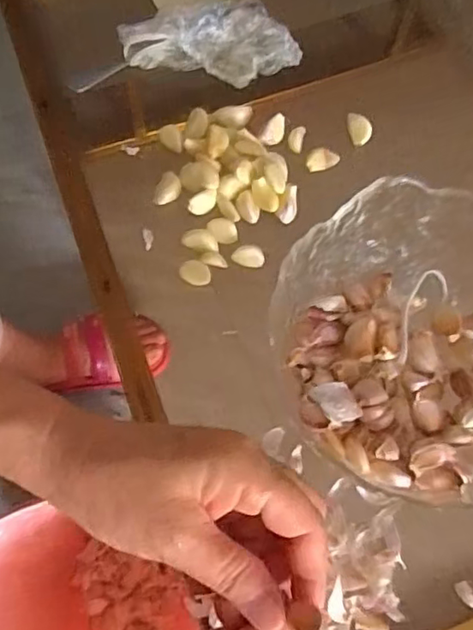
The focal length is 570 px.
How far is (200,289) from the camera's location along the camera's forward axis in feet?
2.81

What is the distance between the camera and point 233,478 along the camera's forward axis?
9.56 inches

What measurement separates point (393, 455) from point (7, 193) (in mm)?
783

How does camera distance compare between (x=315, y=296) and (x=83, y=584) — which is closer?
(x=315, y=296)

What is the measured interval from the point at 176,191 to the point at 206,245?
0.06m

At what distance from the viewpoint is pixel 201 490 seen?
0.24 metres

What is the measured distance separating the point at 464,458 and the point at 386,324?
0.301 feet

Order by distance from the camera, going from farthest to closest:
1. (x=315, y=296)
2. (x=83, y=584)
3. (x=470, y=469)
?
1. (x=83, y=584)
2. (x=315, y=296)
3. (x=470, y=469)

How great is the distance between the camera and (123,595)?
62.2 cm

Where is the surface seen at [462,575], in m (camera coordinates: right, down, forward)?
(0.267, 0.309, 0.726)

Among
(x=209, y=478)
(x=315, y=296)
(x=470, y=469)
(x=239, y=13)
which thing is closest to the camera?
(x=209, y=478)

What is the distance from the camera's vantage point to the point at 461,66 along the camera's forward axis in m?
0.91

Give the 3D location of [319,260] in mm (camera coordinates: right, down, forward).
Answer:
(55, -37, 386)

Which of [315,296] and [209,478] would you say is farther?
[315,296]

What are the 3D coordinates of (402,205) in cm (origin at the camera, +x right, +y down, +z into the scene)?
(10.8, -7.2, 37.7)

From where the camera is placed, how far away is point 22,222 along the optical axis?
914mm

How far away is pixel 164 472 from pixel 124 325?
257 mm

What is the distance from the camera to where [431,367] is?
379 mm

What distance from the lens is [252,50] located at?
49.3 centimetres

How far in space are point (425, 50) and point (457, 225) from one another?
703mm

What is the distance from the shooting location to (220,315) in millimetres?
852
